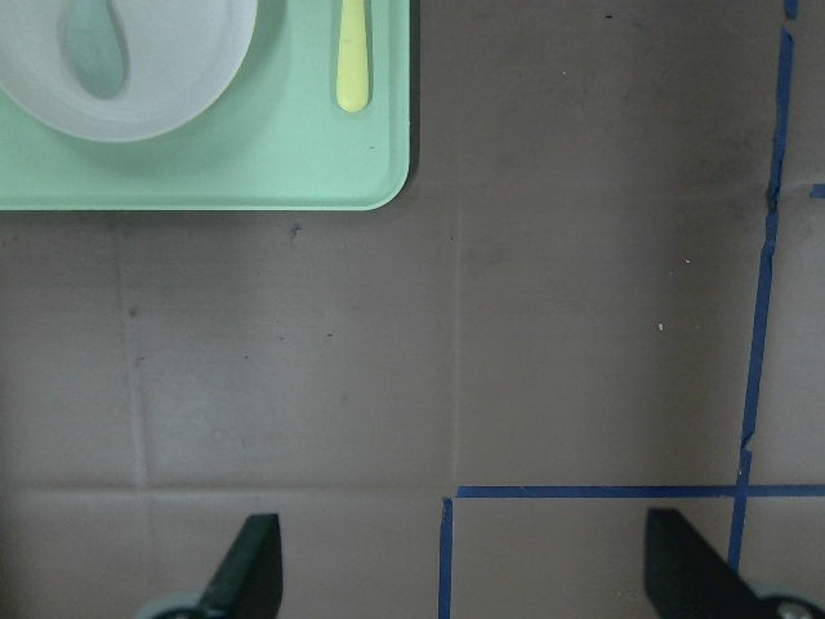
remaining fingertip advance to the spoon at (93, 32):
272 millimeters
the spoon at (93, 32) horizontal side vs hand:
left
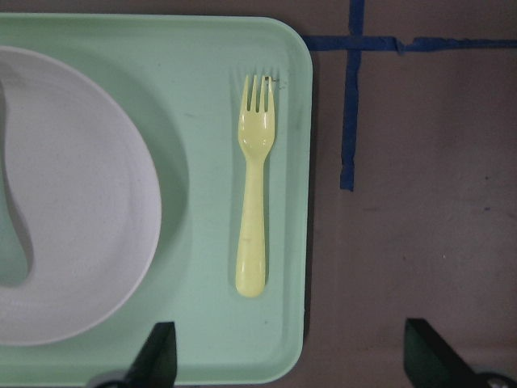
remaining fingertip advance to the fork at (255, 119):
111 millimeters
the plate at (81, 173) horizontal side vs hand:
left
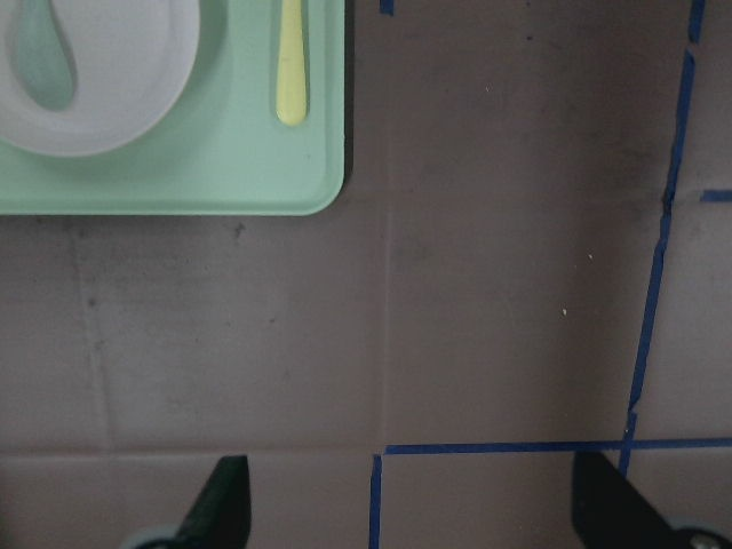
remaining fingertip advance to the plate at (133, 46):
244 millimeters
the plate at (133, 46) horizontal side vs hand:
left
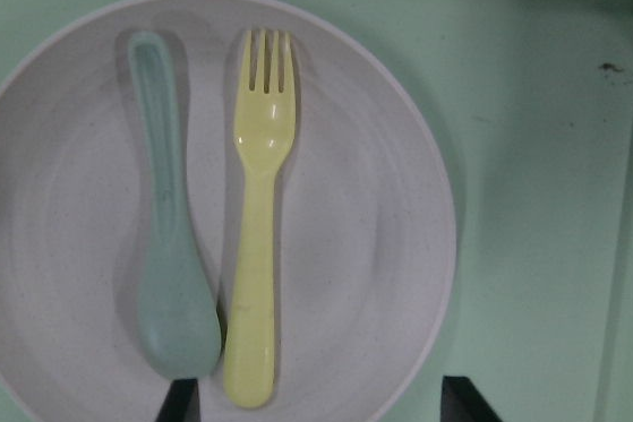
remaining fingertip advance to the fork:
67 millimeters
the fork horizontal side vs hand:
left
